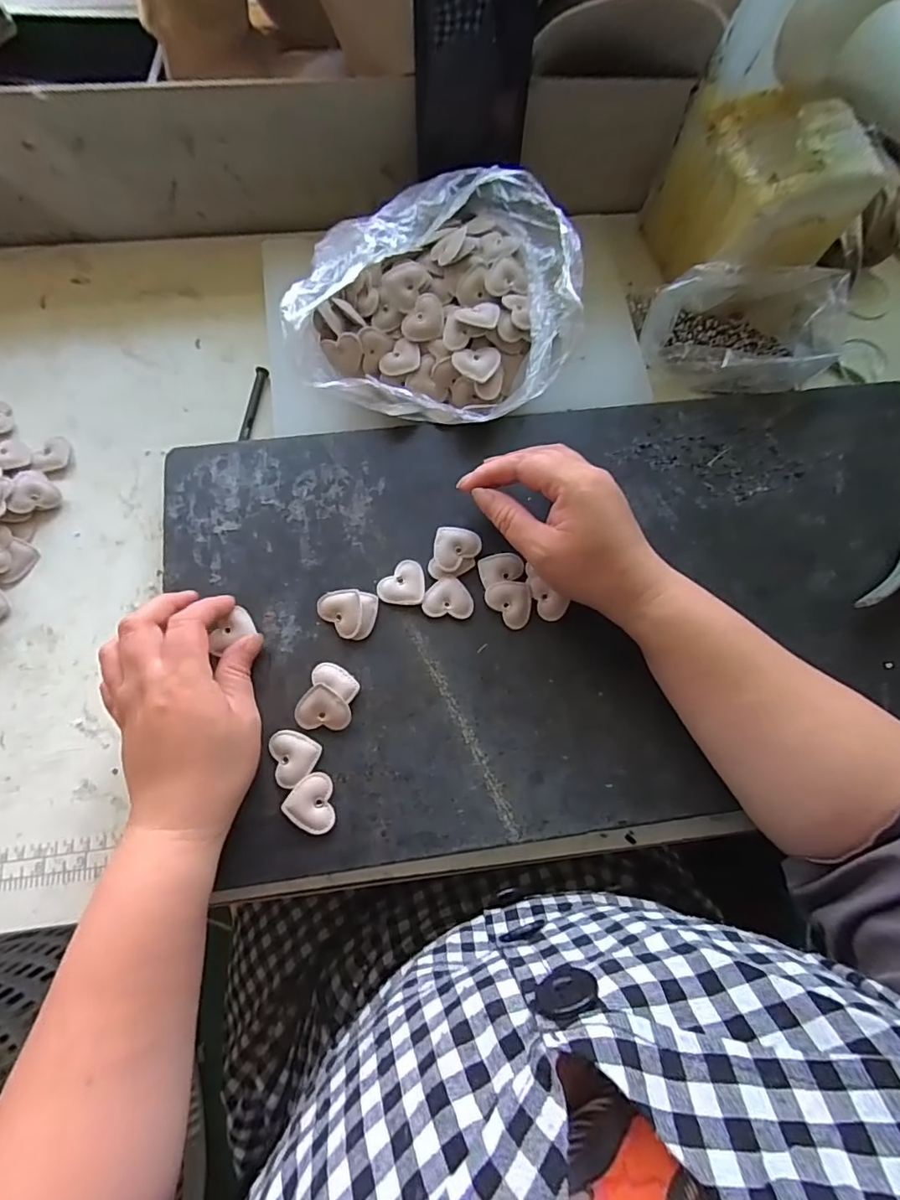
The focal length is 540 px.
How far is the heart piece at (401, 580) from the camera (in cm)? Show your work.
Edge pixels: (376, 585), (425, 585)
Real span ≈ 3.3 cm
Span in the image = 425 − 376 = 49 px
Distance = focal length × real span / span in the image = 540 × 3.3 / 49 = 36.4 cm
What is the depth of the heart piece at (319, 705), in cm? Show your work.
Edge pixels: (294, 711), (351, 711)
Real span ≈ 3.6 cm
Span in the image = 351 − 294 = 57 px
Distance = focal length × real span / span in the image = 540 × 3.6 / 57 = 34.1 cm
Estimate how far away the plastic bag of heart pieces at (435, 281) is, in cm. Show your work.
Edge pixels: (279, 302), (582, 302)
Real span ≈ 21.4 cm
Span in the image = 582 − 279 = 303 px
Distance = focal length × real span / span in the image = 540 × 21.4 / 303 = 38.1 cm
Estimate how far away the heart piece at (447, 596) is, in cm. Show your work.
Edge pixels: (421, 603), (474, 603)
Real span ≈ 3.6 cm
Span in the image = 474 − 421 = 53 px
Distance = focal length × real span / span in the image = 540 × 3.6 / 53 = 36.7 cm
